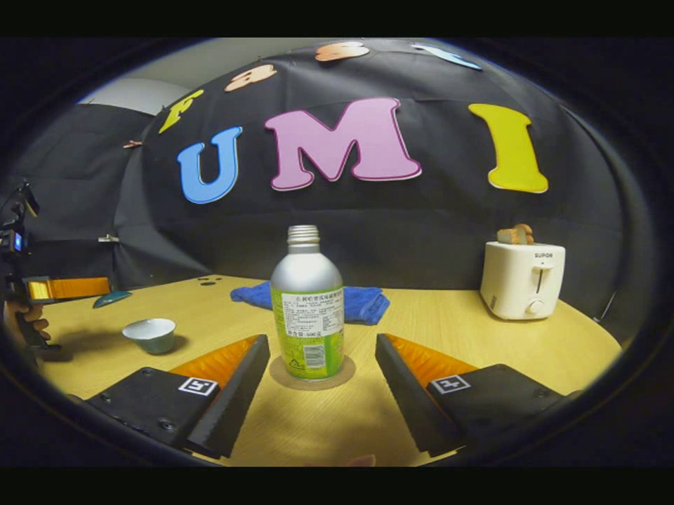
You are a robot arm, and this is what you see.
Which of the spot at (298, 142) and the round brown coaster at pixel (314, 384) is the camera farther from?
spot at (298, 142)
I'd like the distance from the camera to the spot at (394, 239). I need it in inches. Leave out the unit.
20.6
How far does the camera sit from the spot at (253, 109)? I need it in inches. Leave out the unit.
19.7
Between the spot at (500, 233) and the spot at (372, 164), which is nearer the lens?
spot at (500, 233)
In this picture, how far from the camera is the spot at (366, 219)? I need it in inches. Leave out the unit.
20.7
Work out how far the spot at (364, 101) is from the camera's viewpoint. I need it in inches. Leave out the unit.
16.8
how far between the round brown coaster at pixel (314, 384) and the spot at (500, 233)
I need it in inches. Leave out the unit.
18.4
